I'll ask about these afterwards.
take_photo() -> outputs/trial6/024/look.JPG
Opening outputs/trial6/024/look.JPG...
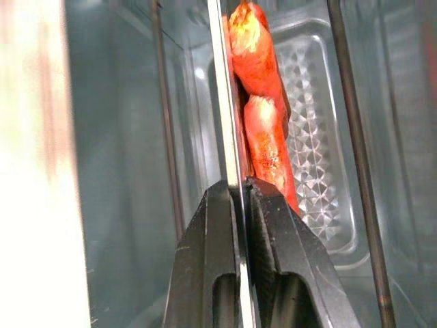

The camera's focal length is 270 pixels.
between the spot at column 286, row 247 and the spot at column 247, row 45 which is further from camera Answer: the spot at column 247, row 45
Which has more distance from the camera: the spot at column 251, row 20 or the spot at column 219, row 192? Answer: the spot at column 251, row 20
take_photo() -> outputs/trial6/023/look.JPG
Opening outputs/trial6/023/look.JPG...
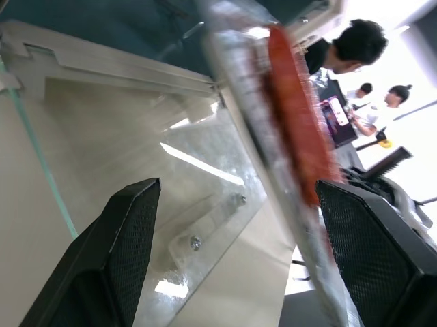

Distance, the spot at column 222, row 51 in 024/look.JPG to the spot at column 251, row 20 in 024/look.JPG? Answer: 0.020 m
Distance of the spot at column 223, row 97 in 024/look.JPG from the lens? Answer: 0.097 m
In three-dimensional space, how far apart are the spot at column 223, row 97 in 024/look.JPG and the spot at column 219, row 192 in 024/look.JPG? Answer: 0.036 m
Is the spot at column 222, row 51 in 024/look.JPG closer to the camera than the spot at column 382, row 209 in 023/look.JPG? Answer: no
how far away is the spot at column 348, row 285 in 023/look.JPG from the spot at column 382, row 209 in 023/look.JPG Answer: 0.024 m
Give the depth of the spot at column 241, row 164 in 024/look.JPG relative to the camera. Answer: 0.093 m
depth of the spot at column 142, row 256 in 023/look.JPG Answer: 0.080 m
